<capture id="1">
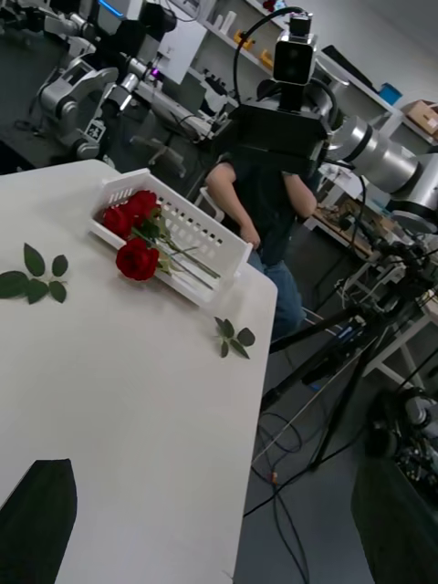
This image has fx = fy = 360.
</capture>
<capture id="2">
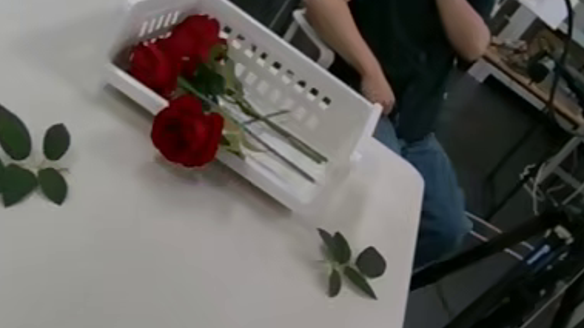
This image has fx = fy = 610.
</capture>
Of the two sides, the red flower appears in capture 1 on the left.
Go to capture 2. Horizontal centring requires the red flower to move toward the right.
